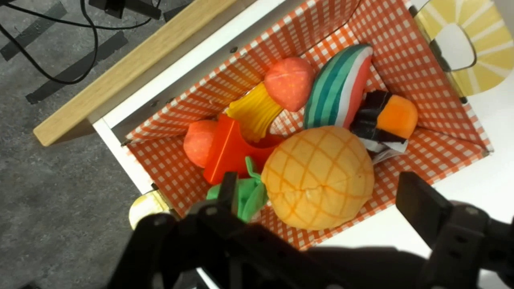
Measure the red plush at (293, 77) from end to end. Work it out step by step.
Physical size ~ 4.9 cm
Edge pixels: (276, 102), (306, 60)
Size in the image = sqrt((306 - 276)**2 + (102 - 60)**2) = 52 px
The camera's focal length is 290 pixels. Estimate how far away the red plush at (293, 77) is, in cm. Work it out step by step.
Depth = focal length * physical size / size in the image = 290 * 4.9 / 52 = 27.3 cm
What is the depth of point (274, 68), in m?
0.285
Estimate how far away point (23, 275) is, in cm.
140.8
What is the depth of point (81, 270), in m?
1.358
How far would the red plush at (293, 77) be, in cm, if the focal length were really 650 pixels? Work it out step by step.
Depth = focal length * physical size / size in the image = 650 * 4.9 / 52 = 61.3 cm
